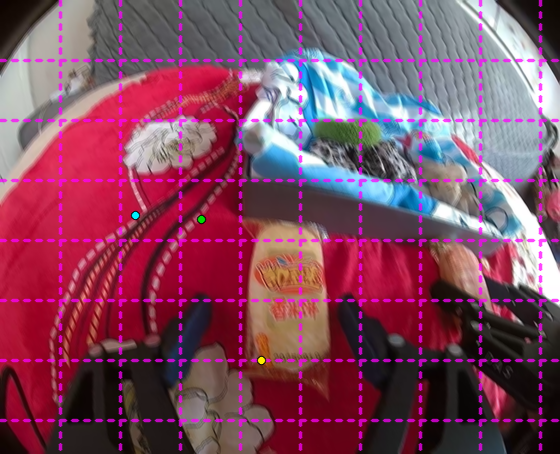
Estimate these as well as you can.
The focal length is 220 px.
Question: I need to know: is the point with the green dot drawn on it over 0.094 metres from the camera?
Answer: yes

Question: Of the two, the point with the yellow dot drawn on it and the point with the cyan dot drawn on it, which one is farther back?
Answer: the point with the cyan dot drawn on it

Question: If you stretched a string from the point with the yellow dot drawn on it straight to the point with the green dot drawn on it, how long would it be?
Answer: 0.096 metres

